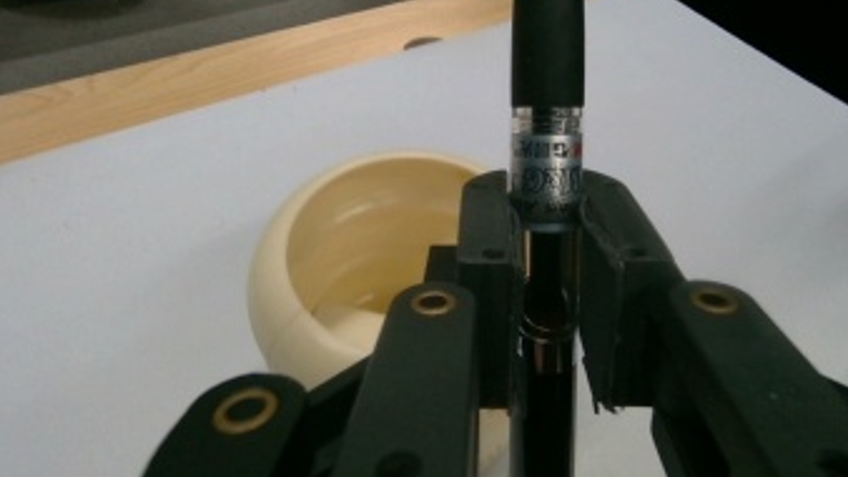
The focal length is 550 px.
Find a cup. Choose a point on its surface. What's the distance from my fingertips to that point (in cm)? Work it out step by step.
Where the fingertips would meet: at (531, 217), depth: about 11.2 cm
Cup: at (324, 259), depth: about 19.4 cm
Ahead = object depth - fingertip depth = 19.4 - 11.2 = 8.2 cm
Right of the fingertips: about -6.6 cm
Down from the fingertips: about 2.0 cm
Total distance = sqrt(ahead^2 + right^2 + down^2) = sqrt(8.2^2 + (-6.6)^2 + 2.0^2) = 10.7 cm
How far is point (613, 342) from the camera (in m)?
0.078
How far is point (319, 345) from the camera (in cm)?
14.6
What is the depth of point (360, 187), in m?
0.199
